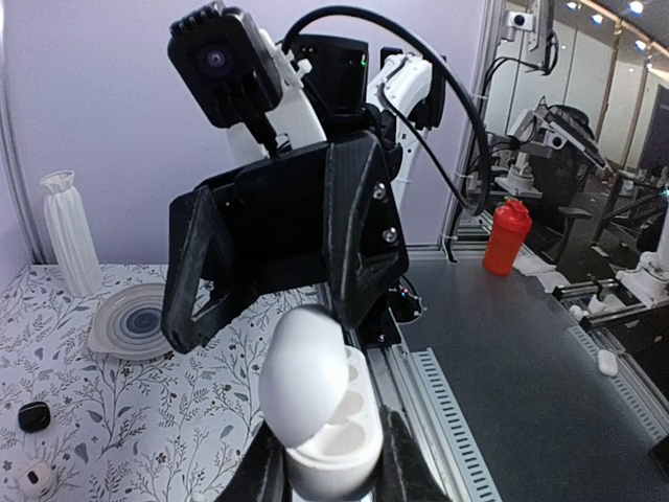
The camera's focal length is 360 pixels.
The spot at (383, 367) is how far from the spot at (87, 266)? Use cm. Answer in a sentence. In the real scene, the spot at (87, 266) and the spot at (383, 367) are separated by 56.7 centimeters, point to point.
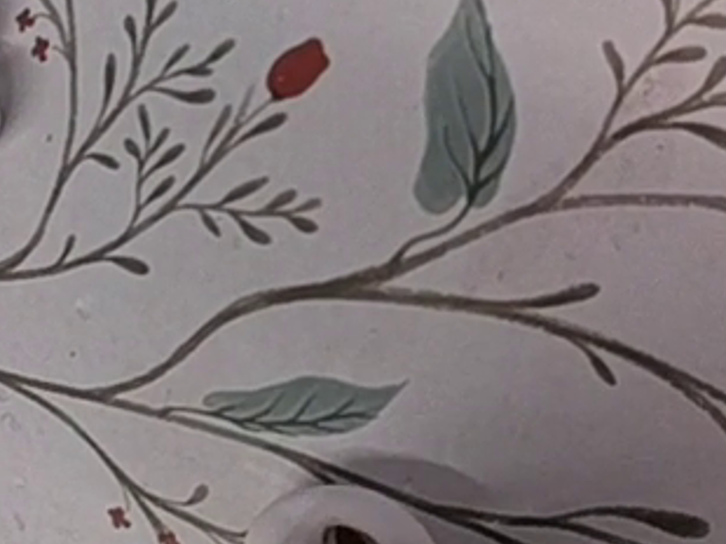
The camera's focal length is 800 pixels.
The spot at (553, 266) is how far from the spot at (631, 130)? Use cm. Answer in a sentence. In the real scene, the spot at (631, 130) and the spot at (553, 266) are separated by 1.9 centimeters, point to point.
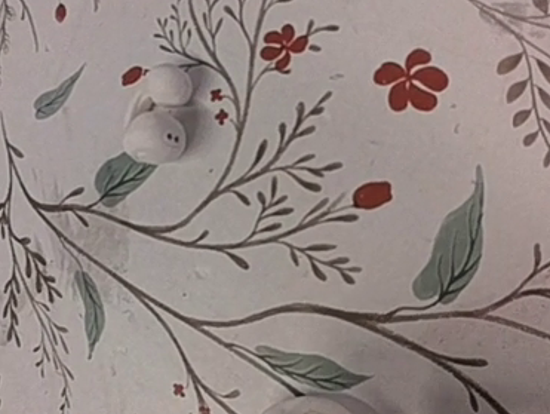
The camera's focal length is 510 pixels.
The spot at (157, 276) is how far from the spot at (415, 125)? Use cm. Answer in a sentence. In the real scene, the spot at (415, 125) and the spot at (157, 276) are separated by 8.0 centimeters, point to point.
